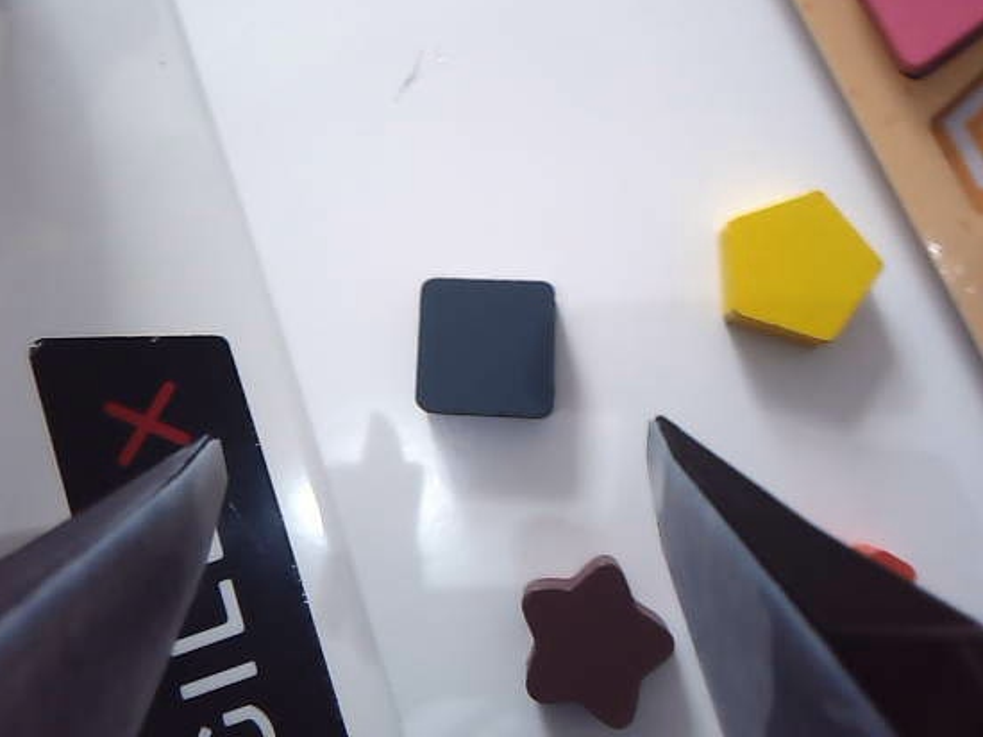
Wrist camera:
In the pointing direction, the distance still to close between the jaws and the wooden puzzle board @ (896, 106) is 8 centimetres.
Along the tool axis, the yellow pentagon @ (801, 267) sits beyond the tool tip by 6 centimetres.
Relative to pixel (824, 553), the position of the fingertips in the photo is higher.
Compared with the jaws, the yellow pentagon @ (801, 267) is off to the right.
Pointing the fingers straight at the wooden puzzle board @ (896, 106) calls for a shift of 11 centimetres to the right and 4 centimetres up.
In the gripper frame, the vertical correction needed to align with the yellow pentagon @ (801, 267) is 1 centimetre up.
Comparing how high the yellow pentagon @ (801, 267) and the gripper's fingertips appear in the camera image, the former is higher.
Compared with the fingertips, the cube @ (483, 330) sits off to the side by 1 centimetre to the right.
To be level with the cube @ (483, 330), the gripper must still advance 6 centimetres.
